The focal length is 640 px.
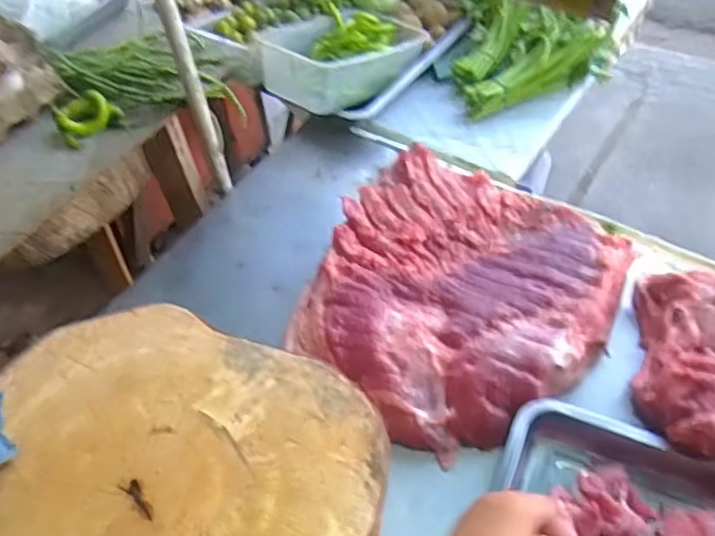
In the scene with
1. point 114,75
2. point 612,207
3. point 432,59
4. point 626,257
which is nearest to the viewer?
point 626,257

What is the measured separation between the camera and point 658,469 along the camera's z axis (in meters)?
0.682

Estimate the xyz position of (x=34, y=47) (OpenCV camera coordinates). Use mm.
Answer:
(-395, -269, 780)

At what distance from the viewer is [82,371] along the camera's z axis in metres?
0.654

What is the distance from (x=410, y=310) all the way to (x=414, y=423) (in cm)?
12.8

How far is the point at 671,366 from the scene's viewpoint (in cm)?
65.1

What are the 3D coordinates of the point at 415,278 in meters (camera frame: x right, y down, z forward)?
(0.068, 0.012, 0.752)

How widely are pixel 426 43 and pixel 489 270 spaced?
0.456 m

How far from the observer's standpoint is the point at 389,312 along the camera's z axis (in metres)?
0.724

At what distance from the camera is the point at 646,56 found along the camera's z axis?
2.360 meters

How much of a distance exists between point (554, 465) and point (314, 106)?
591 mm

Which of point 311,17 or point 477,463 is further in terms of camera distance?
point 311,17

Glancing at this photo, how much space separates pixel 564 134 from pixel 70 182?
1624 millimetres

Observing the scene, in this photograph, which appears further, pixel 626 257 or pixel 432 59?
pixel 432 59

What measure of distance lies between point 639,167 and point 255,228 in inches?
58.91

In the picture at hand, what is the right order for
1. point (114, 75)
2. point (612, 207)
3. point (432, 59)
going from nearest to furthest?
1. point (114, 75)
2. point (432, 59)
3. point (612, 207)

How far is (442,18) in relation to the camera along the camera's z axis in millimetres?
1088

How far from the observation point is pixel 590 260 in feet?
2.438

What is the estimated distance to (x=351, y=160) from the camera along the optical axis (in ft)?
3.149

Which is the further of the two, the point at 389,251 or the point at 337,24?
the point at 337,24

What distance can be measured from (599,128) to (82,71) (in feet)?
5.329

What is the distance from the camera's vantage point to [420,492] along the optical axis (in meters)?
0.665

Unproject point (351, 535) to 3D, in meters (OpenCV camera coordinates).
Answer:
(-0.005, 0.230, 0.548)
